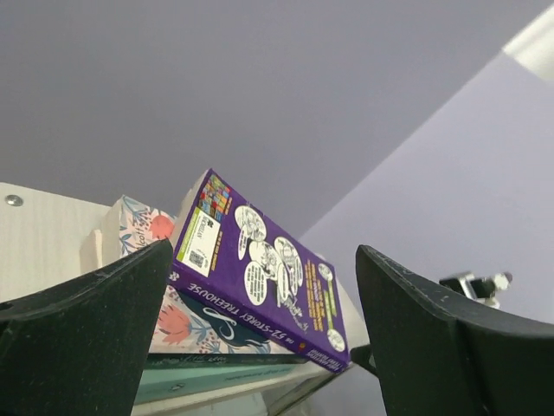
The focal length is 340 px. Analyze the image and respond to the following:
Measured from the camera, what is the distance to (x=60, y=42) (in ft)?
1.206

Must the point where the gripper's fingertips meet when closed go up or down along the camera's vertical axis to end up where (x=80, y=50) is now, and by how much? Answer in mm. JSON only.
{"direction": "up", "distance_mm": 200}

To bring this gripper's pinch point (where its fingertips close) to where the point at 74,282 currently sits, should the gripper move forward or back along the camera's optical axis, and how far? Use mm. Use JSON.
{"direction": "back", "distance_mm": 54}

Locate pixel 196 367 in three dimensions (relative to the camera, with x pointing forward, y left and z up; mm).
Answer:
(248, 59, -116)

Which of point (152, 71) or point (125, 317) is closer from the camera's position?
point (125, 317)

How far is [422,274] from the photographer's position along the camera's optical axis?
0.783 m

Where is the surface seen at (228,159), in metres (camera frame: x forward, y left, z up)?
(0.635, 0.088, 0.096)

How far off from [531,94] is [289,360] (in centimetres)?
77.2

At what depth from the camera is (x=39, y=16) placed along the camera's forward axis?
342 millimetres

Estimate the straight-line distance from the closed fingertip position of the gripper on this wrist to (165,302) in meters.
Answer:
0.128

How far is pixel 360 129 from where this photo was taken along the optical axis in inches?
29.24

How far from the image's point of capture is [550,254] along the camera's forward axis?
65.5 cm

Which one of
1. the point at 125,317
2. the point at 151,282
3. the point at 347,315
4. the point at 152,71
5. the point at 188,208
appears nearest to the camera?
the point at 125,317

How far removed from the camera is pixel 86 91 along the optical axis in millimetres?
420

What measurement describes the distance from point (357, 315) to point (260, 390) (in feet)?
0.915

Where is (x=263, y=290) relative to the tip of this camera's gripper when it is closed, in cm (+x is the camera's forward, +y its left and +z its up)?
(14.7, 0.5, -5.3)

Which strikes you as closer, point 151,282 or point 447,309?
point 447,309

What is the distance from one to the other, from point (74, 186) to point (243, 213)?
1.112 feet

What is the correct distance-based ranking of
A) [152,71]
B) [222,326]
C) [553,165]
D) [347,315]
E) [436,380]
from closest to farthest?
[436,380], [222,326], [152,71], [347,315], [553,165]

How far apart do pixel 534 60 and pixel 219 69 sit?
2.426ft

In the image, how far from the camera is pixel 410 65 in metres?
0.658

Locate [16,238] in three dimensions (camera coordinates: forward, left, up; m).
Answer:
(0.249, 0.193, -0.021)

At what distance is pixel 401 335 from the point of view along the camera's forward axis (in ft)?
0.312

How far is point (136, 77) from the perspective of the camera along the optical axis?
437mm

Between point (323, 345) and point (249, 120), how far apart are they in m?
0.403

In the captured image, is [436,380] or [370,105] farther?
[370,105]
